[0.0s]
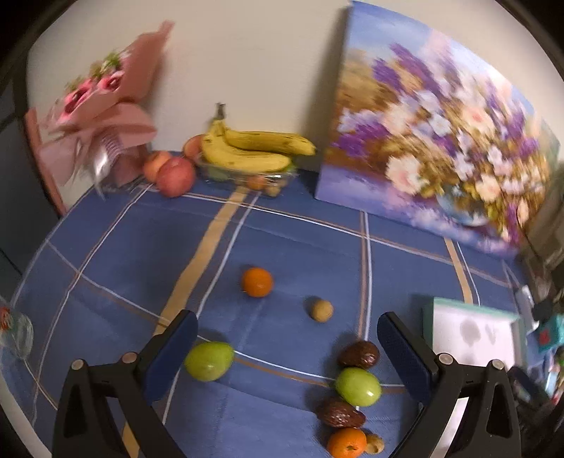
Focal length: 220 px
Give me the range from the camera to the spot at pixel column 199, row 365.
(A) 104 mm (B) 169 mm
(B)
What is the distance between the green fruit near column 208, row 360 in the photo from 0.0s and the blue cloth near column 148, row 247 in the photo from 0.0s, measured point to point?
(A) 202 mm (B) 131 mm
(A)
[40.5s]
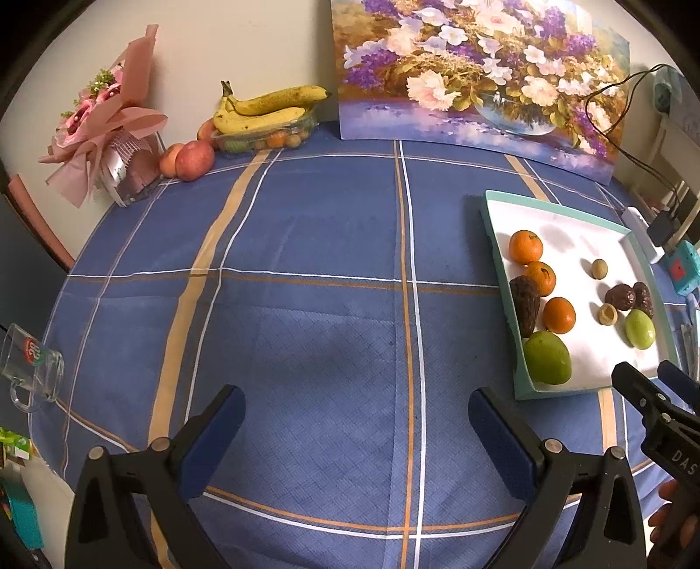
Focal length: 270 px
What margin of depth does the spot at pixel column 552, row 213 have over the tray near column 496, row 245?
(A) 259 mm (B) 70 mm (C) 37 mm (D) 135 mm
(C)
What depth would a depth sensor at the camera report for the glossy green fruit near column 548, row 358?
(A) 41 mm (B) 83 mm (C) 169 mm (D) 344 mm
(C)
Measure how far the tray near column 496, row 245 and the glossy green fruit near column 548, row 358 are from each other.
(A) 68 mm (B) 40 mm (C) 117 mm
(C)
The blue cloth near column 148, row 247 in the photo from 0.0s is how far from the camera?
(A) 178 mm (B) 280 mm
(B)
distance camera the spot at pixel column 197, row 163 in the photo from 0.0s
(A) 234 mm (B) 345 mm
(B)
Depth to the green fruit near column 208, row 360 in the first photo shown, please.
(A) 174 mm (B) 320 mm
(A)
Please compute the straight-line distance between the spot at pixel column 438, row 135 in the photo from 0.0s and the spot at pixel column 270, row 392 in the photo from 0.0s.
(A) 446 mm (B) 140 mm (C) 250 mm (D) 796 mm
(A)
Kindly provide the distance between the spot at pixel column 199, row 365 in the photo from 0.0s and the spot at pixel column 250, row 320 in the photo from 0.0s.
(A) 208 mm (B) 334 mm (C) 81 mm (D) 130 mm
(C)
